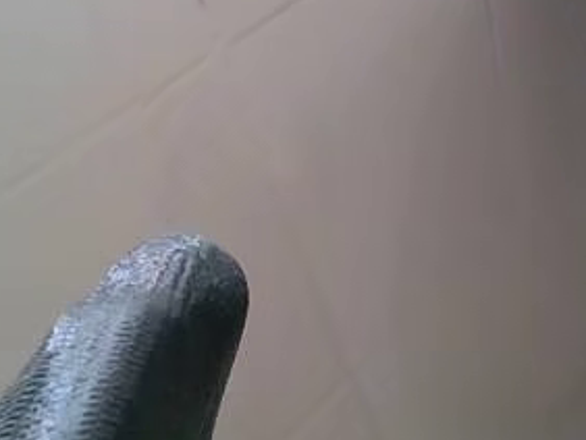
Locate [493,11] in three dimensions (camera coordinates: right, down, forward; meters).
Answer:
(0.132, -0.137, 0.545)

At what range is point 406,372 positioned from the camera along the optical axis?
0.602m

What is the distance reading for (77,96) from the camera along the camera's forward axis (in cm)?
37.4

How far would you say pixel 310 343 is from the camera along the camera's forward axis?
52.5cm

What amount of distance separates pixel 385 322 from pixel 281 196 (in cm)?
14.4

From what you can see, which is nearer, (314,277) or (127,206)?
(127,206)

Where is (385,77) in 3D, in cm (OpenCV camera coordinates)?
(5.5, -8.4, 49.8)

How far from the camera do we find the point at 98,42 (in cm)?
37.3

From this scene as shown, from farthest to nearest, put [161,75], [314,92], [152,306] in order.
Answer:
[314,92], [161,75], [152,306]

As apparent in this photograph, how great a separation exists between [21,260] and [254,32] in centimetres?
15.2

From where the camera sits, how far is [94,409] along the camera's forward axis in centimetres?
7.0

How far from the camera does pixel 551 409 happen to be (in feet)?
2.628

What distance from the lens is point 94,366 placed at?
2.94 inches

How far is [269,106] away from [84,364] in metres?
0.378

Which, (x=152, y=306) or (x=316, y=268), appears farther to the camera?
(x=316, y=268)

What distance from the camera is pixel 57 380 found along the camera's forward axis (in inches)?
2.91

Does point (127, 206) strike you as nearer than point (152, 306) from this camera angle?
No

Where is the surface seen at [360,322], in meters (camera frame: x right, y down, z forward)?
(0.044, 0.066, 0.550)

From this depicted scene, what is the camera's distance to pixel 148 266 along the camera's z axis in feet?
0.310

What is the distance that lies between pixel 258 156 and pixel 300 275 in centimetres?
8.4

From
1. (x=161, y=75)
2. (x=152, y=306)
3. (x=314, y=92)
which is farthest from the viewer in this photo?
(x=314, y=92)

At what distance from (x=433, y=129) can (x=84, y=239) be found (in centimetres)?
24.1

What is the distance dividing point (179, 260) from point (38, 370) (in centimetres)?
2.4
